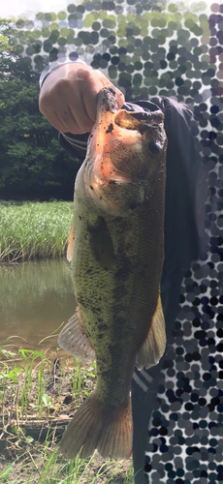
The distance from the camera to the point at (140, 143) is 57.6 cm.
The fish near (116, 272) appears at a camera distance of 60.6 cm.
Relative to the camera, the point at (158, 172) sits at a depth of 57.9 cm.
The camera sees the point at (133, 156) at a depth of 57.5 cm.
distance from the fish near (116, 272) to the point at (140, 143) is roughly 15.4 cm
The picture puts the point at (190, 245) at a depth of 71.0 cm.
